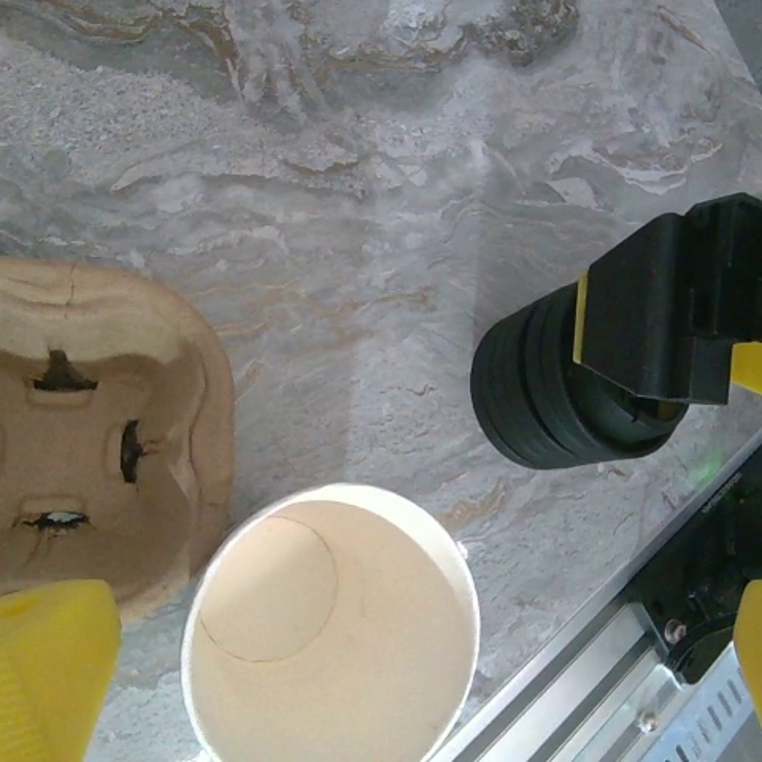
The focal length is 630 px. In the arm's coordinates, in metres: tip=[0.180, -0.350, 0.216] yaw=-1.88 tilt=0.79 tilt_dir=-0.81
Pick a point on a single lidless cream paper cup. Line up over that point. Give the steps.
Single lidless cream paper cup: pixel (330, 635)
Where the gripper would land: (228, 555)
Error right in the image ≈ 0.044 m
Error up in the image ≈ -0.034 m
Image right, in the arm's axes = (cos(yaw), sin(yaw)) = (cos(-1.88), sin(-1.88)) = (-0.304, -0.953)
Image up, in the arm's axes = (-sin(yaw), cos(yaw)) = (0.953, -0.304)
Move = error right × image right + error up × image up = 0.044 × (-0.304, -0.953) + (-0.034) × (0.953, -0.304) = (-0.046, -0.032) m
Target = tip + move = (0.180, -0.350) + (-0.046, -0.032) = (0.134, -0.382) m
Distance to move = √((-0.046)² + (-0.032)²) = 0.056 m
Lined up already (within 0.02 m)? 0.056 ≥ 0.02, so no
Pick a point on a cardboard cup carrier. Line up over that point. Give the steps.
Cardboard cup carrier: pixel (45, 429)
Where the gripper would land: (228, 555)
Error right in the image ≈ -0.070 m
Error up in the image ≈ 0.045 m
Image right, in the arm's axes = (cos(yaw), sin(yaw)) = (cos(-1.88), sin(-1.88)) = (-0.304, -0.953)
Image up, in the arm's axes = (-sin(yaw), cos(yaw)) = (0.953, -0.304)
Move = error right × image right + error up × image up = -0.070 × (-0.304, -0.953) + 0.045 × (0.953, -0.304) = (0.064, 0.053) m
Target = tip + move = (0.180, -0.350) + (0.064, 0.053) = (0.244, -0.297) m
Distance to move = √(0.064² + 0.053²) = 0.083 m
Lined up already (within 0.02 m)? 0.083 ≥ 0.02, so no
